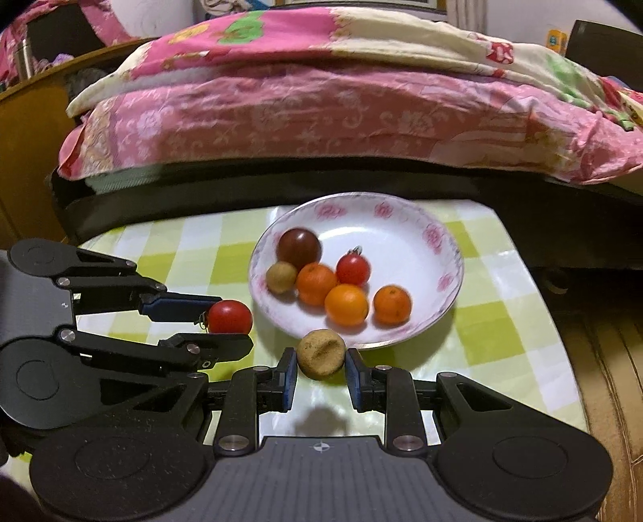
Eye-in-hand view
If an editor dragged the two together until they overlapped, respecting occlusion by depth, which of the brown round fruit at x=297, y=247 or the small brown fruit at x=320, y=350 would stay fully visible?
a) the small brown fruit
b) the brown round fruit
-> a)
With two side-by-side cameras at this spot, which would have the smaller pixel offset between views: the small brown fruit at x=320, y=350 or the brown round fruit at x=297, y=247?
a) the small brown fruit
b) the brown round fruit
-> b)
